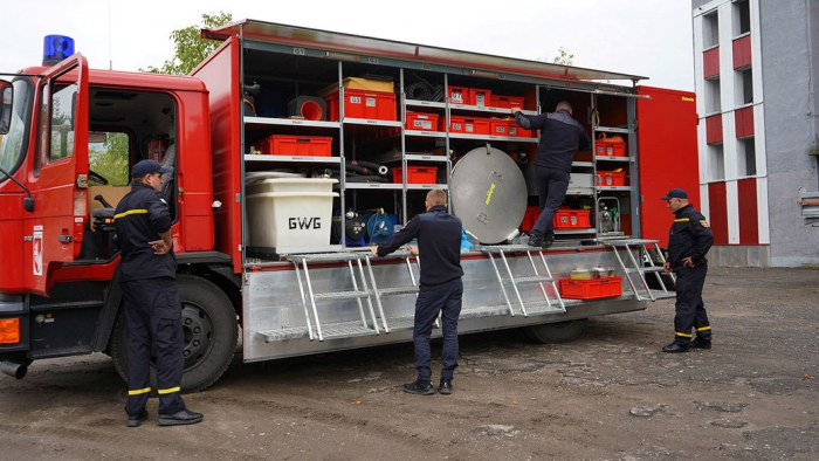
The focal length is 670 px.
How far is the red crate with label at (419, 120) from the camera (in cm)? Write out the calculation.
Endpoints: (405, 120), (438, 122)
Real size: about 36.4 cm
Size in pixels = sqrt((438 - 405)^2 + (122 - 120)^2) = 33 px
Depth = focal length * real size / size in pixels = 670 * 36.4 / 33 = 739.0 cm
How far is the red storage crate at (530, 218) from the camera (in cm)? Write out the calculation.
Endpoints: (535, 205), (525, 232)
Real size: about 37.1 cm
Size in pixels = sqrt((535 - 525)^2 + (232 - 205)^2) = 29 px
Depth = focal length * real size / size in pixels = 670 * 37.1 / 29 = 857.1 cm
